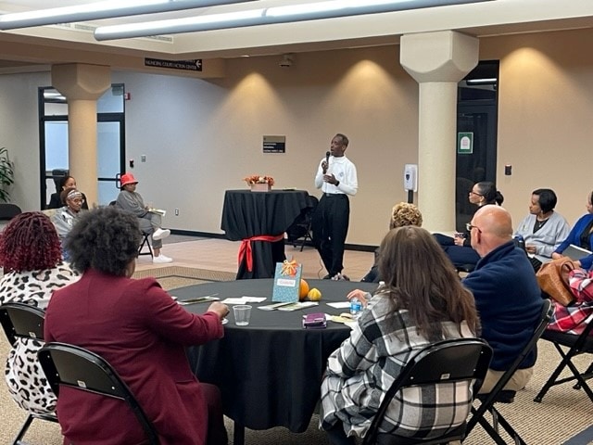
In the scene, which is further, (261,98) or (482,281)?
(261,98)

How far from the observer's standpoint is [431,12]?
861cm

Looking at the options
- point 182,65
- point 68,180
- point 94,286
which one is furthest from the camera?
point 182,65

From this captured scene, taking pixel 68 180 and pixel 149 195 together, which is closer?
pixel 68 180

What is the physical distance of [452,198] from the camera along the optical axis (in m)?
9.20

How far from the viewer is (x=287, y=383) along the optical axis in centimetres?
335

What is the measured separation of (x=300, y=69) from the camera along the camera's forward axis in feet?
41.5

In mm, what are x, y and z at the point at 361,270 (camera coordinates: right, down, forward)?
(819, 599, 10219)

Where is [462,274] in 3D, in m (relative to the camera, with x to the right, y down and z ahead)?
(1.82, 0.57, 8.91)

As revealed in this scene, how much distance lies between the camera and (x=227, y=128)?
45.0 ft

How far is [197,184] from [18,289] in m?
10.7

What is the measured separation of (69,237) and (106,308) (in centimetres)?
34

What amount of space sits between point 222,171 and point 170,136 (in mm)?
1351

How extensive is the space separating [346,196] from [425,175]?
95cm

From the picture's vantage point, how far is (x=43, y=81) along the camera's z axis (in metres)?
16.2

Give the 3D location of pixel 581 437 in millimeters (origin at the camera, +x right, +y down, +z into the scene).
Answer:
(1467, 1105, 4195)

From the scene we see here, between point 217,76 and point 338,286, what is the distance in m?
9.72

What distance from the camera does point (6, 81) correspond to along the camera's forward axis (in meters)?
16.9

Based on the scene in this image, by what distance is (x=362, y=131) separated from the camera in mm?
11977

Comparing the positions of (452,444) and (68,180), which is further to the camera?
(68,180)

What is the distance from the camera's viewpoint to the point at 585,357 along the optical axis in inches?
232

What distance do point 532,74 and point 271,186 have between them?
12.7ft

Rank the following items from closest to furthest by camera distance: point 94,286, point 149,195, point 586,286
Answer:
point 94,286, point 586,286, point 149,195
